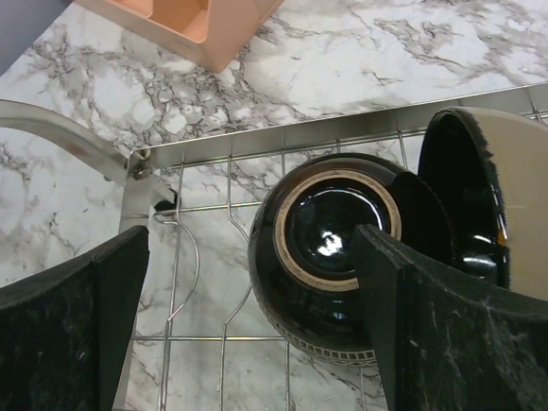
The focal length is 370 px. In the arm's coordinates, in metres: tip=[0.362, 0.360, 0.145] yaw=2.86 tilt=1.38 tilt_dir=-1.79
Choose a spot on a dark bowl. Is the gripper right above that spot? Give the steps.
Dark bowl: at (304, 281)
Going straight down, the gripper lands at: (269, 252)
Offset right in the image ≈ 0.016 m
Offset up in the image ≈ -0.015 m
Image right, in the arm's axes = (cos(yaw), sin(yaw)) = (cos(2.86), sin(2.86)) = (-0.961, 0.278)
Image up, in the arm's axes = (-sin(yaw), cos(yaw)) = (-0.278, -0.961)
Move = offset right · image right + offset up · image up = 0.016 · (-0.961, 0.278) + (-0.015) · (-0.278, -0.961) = (-0.011, 0.019) m
Goal = tip + move = (0.362, 0.360) + (-0.011, 0.019) = (0.351, 0.379) m
Length of the move = √((-0.011)² + 0.019²) = 0.022 m
Lined up (within 0.02 m)? 0.022 ≥ 0.02, so no
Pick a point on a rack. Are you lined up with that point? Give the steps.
Rack: at (231, 158)
Going straight down, the gripper lands at: (269, 252)
Offset right in the image ≈ -0.042 m
Offset up in the image ≈ 0.090 m
Image right, in the arm's axes = (cos(yaw), sin(yaw)) = (cos(2.86), sin(2.86)) = (-0.961, 0.278)
Image up, in the arm's axes = (-sin(yaw), cos(yaw)) = (-0.278, -0.961)
Move = offset right · image right + offset up · image up = -0.042 · (-0.961, 0.278) + 0.090 · (-0.278, -0.961) = (0.015, -0.098) m
Goal = tip + move = (0.362, 0.360) + (0.015, -0.098) = (0.377, 0.262) m
Length of the move = √(0.015² + (-0.098)²) = 0.099 m
Lined up (within 0.02 m)? 0.099 ≥ 0.02, so no
